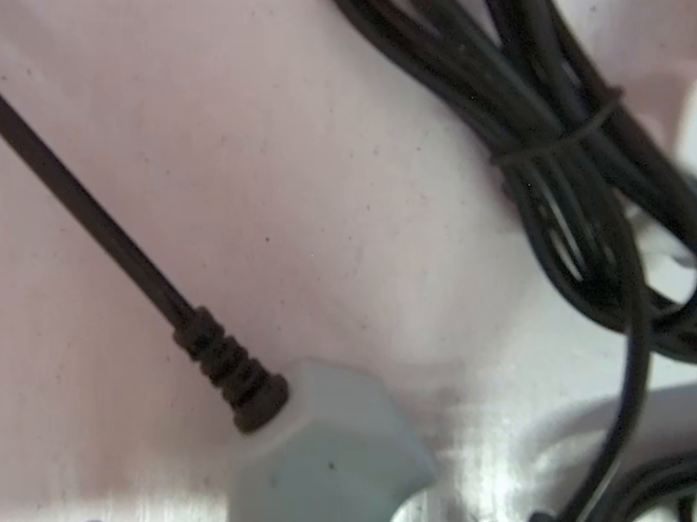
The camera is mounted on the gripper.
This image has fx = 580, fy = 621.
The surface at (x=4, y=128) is 0 millimeters above the work surface.
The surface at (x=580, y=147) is 16 millimeters above the work surface.
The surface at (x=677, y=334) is 18 millimeters above the work surface.
